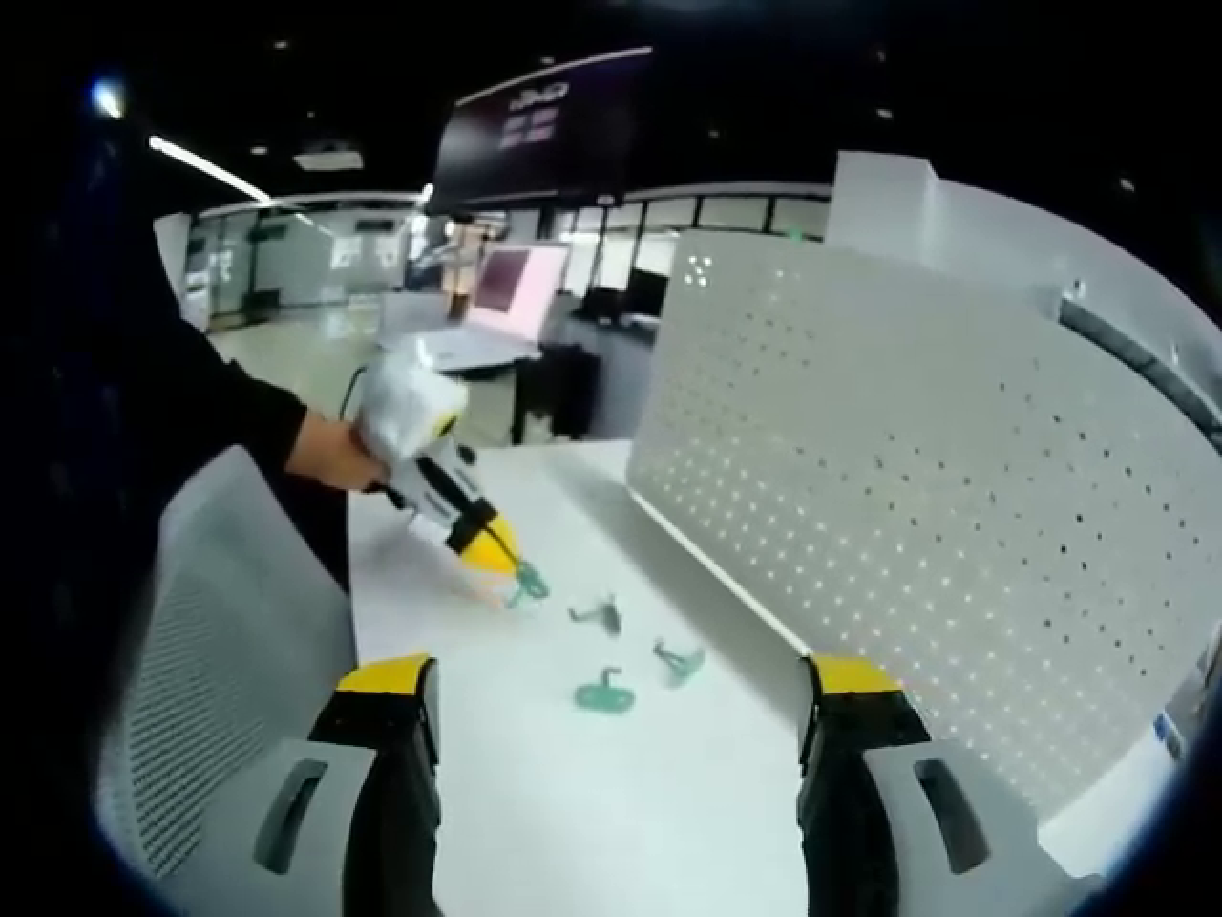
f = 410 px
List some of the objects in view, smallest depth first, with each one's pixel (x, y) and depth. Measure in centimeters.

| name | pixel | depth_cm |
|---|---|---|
| laptop | [512, 300] | 81.3 |
| black monitor | [644, 295] | 269.1 |
| black monitor | [598, 302] | 275.3 |

